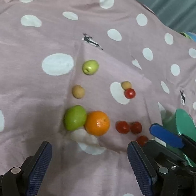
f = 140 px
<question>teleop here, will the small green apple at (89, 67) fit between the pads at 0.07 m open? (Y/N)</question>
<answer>Y.</answer>
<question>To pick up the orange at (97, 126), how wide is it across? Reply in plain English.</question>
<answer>It measures about 0.044 m.</answer>
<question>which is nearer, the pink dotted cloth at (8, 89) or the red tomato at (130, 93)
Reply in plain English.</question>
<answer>The pink dotted cloth is closest.</answer>
